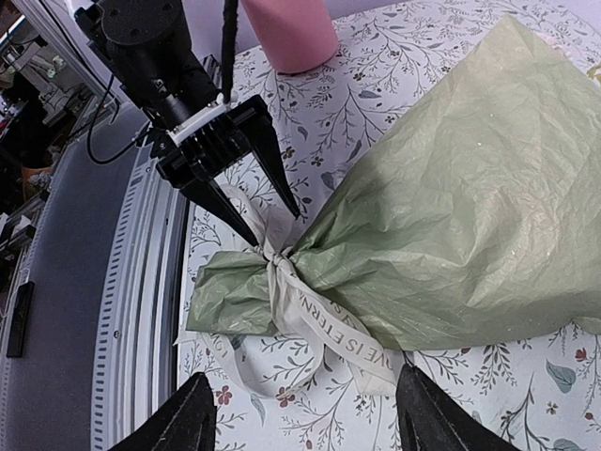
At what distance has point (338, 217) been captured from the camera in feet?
0.89

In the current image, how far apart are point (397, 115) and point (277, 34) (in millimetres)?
217

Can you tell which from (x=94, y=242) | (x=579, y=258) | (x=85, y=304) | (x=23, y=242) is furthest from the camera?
(x=23, y=242)

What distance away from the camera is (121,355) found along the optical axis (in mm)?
328

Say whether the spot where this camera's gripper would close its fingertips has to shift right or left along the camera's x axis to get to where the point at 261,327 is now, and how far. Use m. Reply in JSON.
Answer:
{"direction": "left", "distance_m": 0.037}

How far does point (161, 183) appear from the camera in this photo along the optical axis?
46.1 cm

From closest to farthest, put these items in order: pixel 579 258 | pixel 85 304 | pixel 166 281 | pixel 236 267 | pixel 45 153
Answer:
pixel 579 258 → pixel 236 267 → pixel 166 281 → pixel 85 304 → pixel 45 153

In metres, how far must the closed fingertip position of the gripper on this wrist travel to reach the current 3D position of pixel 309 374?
0.18

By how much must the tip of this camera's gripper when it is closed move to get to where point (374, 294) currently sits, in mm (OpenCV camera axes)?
(49, -3, 125)

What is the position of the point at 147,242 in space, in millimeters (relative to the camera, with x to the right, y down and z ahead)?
(-213, 26, 406)

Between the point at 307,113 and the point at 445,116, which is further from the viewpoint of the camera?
the point at 307,113

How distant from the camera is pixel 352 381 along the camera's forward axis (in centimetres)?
23.9

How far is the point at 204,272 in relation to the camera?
0.30 meters

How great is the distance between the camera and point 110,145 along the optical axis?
2.047 ft

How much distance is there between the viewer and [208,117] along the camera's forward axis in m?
0.16

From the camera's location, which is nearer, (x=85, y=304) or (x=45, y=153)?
(x=85, y=304)

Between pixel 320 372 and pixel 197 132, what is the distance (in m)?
0.21

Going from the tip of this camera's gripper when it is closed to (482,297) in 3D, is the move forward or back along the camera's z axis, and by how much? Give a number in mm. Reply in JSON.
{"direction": "forward", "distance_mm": 71}

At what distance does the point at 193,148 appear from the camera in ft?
0.54

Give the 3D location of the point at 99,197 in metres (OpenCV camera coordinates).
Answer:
(-0.388, -0.050, 0.526)

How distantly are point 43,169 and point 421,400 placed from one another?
1504 mm

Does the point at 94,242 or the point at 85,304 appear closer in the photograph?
the point at 85,304

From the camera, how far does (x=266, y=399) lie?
254mm

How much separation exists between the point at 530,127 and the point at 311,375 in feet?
0.80

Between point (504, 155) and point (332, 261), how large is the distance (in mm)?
139

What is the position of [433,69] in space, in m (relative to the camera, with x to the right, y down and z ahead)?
(0.182, -0.215, 0.385)

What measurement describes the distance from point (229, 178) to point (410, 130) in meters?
0.26
